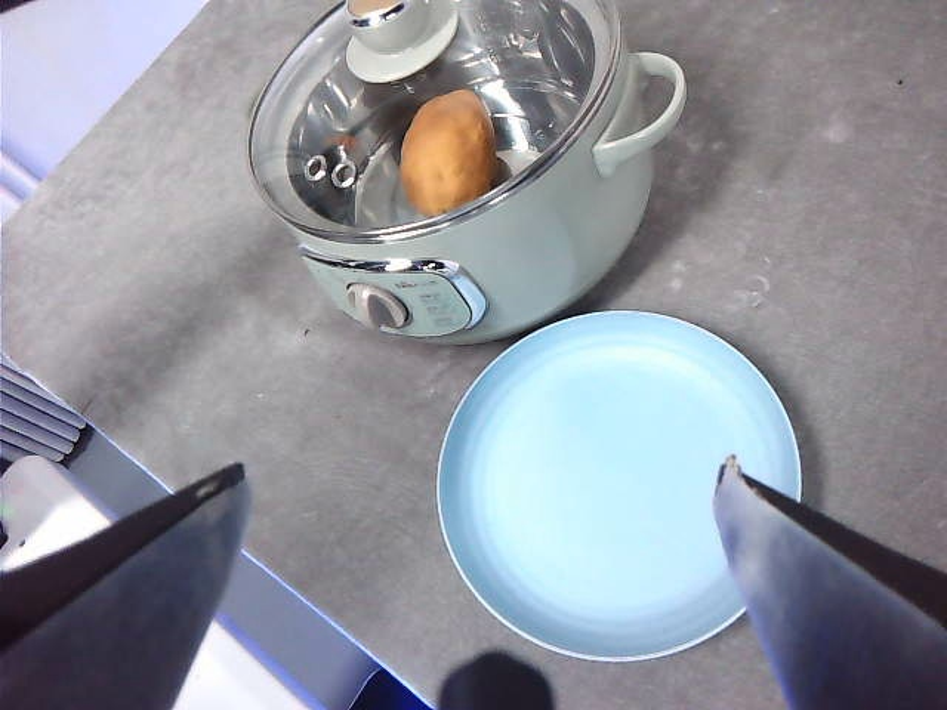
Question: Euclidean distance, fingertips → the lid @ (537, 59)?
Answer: Something like 15.8 inches.

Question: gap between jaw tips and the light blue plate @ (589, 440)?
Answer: Around 11.1 inches, I'd say.

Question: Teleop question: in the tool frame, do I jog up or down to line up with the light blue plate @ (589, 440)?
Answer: Go down.

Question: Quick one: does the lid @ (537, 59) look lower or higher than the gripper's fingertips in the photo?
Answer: In the photo, the lid @ (537, 59) appears higher than the gripper's fingertips.

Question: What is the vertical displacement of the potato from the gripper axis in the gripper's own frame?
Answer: 1.6 inches up in the tool frame.

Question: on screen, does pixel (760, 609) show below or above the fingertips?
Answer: In the image, pixel (760, 609) is below the fingertips.

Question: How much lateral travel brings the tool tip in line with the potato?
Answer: Something like 0.9 inches left.

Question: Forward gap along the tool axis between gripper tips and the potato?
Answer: 12.9 inches or so.

